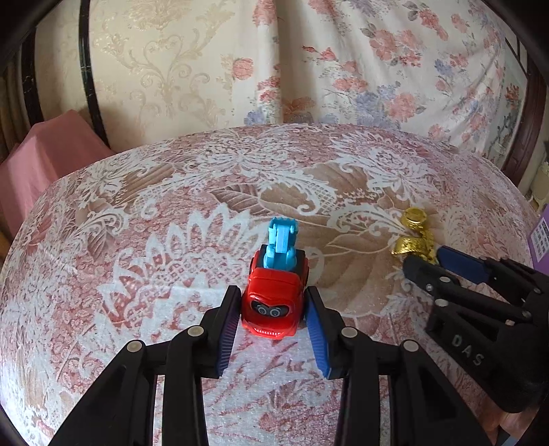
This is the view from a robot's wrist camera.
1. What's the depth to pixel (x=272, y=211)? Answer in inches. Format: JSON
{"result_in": 7.1}
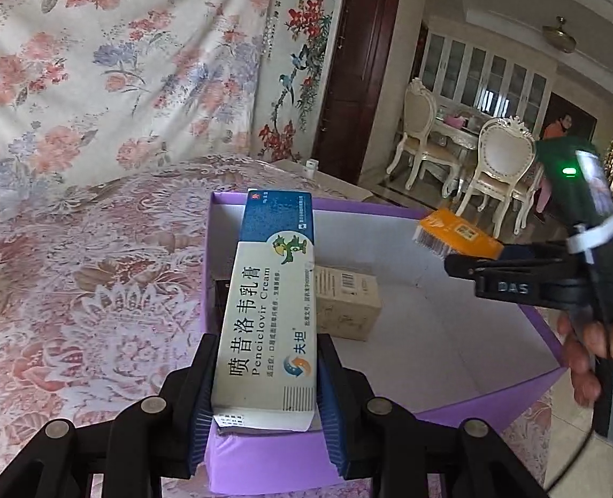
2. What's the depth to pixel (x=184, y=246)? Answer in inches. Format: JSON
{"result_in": 16.4}
